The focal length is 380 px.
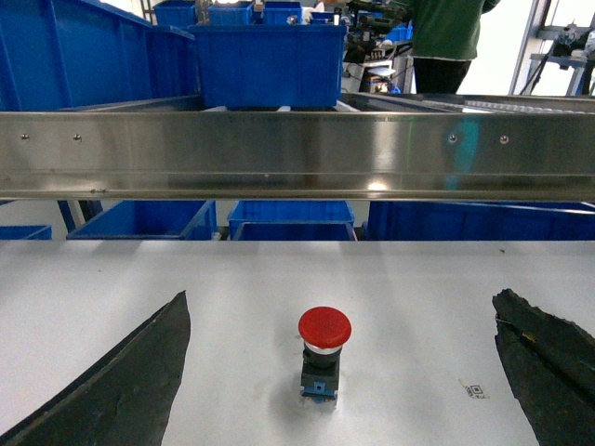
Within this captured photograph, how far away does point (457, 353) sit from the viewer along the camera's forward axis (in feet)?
1.123

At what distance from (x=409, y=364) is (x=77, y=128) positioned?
1.339 ft

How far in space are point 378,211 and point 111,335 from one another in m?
0.656

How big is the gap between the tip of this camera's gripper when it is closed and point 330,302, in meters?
0.304

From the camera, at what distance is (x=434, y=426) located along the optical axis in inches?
11.04

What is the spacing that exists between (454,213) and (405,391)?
0.540m

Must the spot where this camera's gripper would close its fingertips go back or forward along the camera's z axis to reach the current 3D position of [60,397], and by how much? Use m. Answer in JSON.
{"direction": "back", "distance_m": 0.023}

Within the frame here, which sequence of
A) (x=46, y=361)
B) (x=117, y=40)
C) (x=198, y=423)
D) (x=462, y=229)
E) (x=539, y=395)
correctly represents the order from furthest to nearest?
1. (x=462, y=229)
2. (x=117, y=40)
3. (x=46, y=361)
4. (x=198, y=423)
5. (x=539, y=395)

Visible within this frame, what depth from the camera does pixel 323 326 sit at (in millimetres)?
272

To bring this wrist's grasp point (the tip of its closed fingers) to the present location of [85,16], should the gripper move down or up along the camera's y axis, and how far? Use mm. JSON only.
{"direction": "up", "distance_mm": 337}

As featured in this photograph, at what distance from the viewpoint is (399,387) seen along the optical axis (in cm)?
30.9

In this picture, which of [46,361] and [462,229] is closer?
[46,361]

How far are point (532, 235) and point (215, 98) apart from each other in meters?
0.759

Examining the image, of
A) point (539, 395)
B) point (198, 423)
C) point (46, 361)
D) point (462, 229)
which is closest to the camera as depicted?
point (539, 395)

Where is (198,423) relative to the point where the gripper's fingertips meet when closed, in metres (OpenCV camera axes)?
(-0.090, 0.123, 0.182)

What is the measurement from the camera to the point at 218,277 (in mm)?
436

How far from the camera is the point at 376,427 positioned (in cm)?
27.9

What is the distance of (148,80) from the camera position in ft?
2.478

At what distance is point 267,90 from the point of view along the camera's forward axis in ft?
2.808

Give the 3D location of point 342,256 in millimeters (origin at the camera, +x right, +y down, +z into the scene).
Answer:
(46, 32, 471)

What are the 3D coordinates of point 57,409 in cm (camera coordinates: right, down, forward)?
(-4.5, 3.3, 6.8)

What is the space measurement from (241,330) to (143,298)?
0.123 m

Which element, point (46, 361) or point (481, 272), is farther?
point (481, 272)

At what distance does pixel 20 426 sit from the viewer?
0.239 feet

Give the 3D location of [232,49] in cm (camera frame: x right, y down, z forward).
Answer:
(-16.0, -39.7, 81.6)

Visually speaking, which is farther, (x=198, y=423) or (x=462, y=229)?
(x=462, y=229)

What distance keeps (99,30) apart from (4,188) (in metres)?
0.307
